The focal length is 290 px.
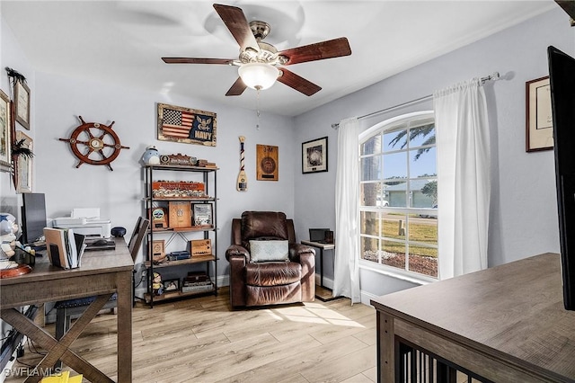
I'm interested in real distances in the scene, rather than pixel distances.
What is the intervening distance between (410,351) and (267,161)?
3627 mm

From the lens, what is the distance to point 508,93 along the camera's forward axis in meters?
2.17

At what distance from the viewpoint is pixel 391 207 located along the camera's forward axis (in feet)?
10.5

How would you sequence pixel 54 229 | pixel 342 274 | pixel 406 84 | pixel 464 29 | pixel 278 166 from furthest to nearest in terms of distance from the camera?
pixel 278 166 > pixel 342 274 > pixel 406 84 > pixel 464 29 > pixel 54 229

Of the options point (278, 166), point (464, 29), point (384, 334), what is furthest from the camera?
point (278, 166)

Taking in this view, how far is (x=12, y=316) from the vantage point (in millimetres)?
1447

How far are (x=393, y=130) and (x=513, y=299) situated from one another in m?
2.47

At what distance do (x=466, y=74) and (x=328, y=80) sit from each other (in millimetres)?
1339

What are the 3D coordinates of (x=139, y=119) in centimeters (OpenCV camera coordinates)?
(-180, -88, 348)

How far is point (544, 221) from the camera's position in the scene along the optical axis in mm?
1974

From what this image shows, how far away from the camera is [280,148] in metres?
4.48

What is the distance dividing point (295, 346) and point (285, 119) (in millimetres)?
3268

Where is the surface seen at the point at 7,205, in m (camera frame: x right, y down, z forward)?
(-2.07, 0.10, 2.11)

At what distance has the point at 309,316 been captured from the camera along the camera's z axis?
294 centimetres

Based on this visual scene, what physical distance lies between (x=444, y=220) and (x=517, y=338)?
6.23ft

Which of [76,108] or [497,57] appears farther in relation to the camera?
[76,108]

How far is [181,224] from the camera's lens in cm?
356

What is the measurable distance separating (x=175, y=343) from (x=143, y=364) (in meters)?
0.33

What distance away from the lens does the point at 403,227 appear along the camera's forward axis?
3057 mm

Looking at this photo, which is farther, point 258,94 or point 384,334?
point 258,94

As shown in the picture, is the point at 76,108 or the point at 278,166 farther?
the point at 278,166

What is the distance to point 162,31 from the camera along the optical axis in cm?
224

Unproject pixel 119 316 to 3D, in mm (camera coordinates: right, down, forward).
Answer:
(-936, 696, 1585)
